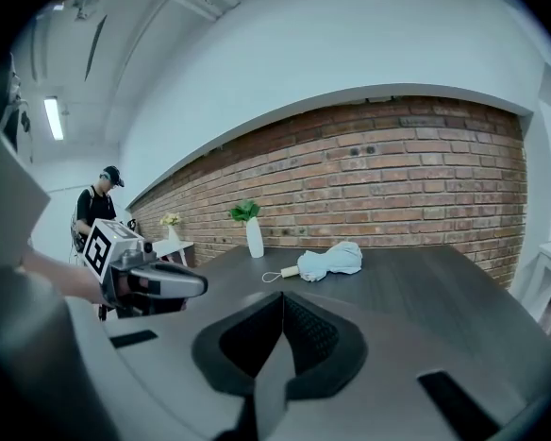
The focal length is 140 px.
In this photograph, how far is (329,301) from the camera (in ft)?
1.094

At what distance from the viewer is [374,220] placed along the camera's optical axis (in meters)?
0.560

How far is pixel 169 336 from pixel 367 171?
35.28 inches

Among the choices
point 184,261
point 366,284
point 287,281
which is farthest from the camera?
point 184,261

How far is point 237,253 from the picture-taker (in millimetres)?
820

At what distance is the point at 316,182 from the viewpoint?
0.653 meters

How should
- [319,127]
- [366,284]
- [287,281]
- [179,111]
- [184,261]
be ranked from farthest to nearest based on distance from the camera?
1. [184,261]
2. [179,111]
3. [319,127]
4. [287,281]
5. [366,284]

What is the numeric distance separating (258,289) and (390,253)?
55.1 cm

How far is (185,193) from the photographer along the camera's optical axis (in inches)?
46.63

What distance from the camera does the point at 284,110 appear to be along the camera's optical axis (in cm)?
54.5

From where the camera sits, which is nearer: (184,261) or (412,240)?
(412,240)

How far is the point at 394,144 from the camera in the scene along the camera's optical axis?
0.456 metres

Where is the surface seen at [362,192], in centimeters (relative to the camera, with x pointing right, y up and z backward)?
(38.6, 12.8, -56.4)

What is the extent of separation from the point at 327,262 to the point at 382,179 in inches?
16.96

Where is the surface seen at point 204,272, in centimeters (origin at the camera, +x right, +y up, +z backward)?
(-34.0, -24.5, -62.1)

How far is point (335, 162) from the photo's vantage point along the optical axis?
59.5 cm

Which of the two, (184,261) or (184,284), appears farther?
(184,261)

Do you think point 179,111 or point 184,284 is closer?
point 184,284

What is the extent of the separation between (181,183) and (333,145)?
129.7 cm

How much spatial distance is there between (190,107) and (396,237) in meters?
1.502

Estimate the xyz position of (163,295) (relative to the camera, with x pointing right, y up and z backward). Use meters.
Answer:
(-0.146, -0.095, -0.147)

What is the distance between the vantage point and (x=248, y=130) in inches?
27.92

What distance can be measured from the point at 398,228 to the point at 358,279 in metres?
0.339
